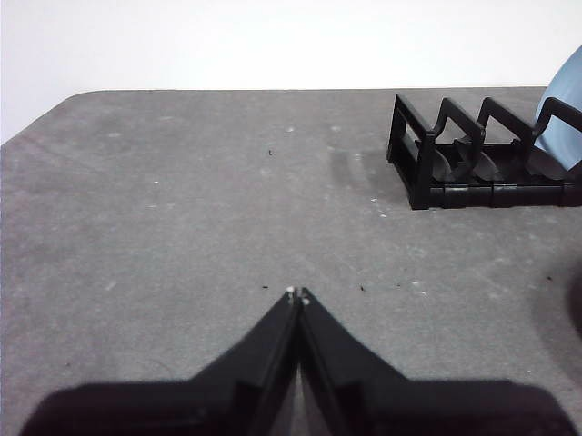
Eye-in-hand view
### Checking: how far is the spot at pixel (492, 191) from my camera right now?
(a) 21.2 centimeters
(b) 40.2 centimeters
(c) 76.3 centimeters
b

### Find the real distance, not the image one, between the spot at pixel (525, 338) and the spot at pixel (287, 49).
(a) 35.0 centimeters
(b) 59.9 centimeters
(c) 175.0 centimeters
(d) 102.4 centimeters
b

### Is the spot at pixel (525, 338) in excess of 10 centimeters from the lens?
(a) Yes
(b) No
a

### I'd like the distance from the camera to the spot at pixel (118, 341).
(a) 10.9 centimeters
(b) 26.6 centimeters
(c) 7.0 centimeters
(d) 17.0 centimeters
b

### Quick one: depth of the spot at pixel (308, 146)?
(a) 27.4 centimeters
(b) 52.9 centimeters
b

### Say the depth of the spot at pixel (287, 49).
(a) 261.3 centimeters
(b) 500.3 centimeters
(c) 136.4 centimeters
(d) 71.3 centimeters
d

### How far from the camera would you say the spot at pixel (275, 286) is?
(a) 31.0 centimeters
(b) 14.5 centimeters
a

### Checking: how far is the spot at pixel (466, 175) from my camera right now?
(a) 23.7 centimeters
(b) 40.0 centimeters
b

